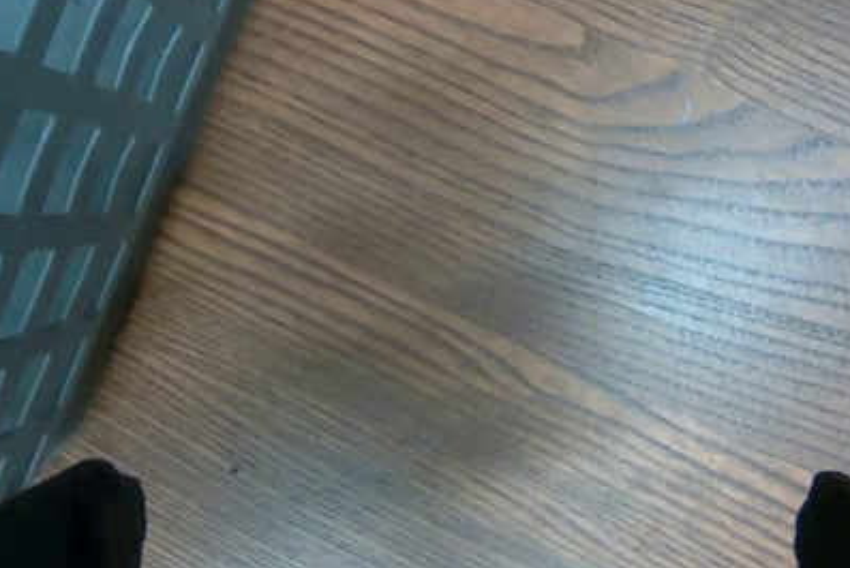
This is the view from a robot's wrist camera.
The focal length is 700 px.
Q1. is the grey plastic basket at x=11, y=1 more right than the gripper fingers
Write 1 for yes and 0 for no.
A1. 0

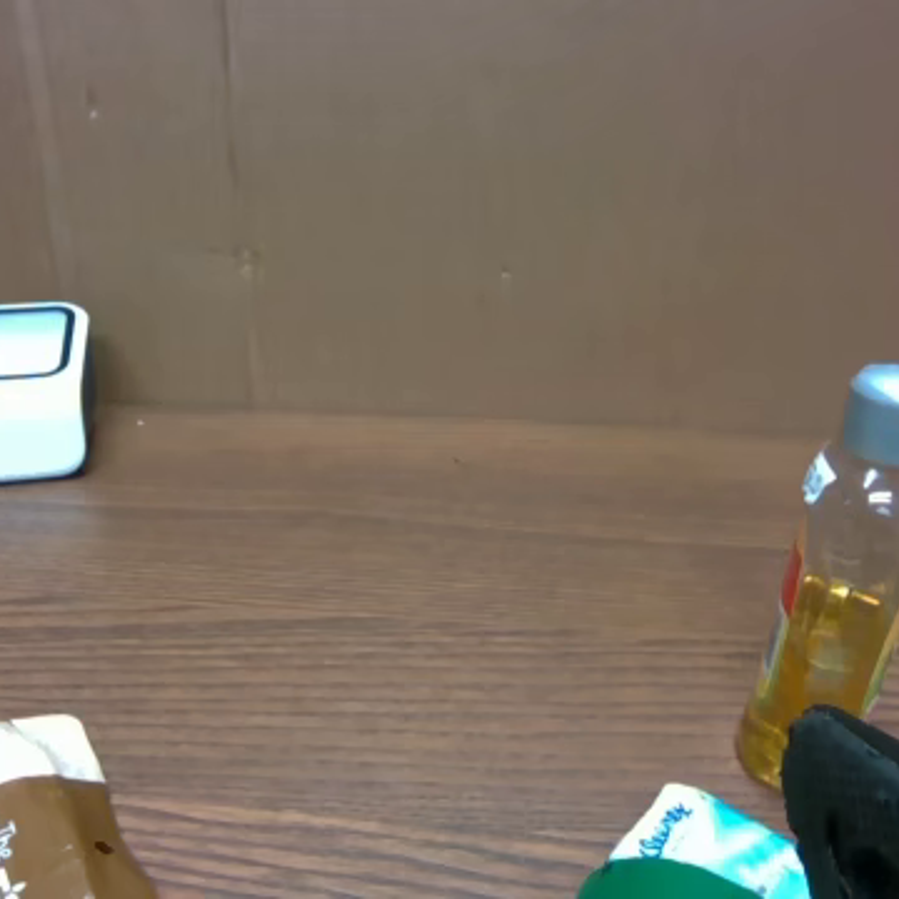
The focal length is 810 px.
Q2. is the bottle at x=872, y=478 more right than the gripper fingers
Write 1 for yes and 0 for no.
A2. 1

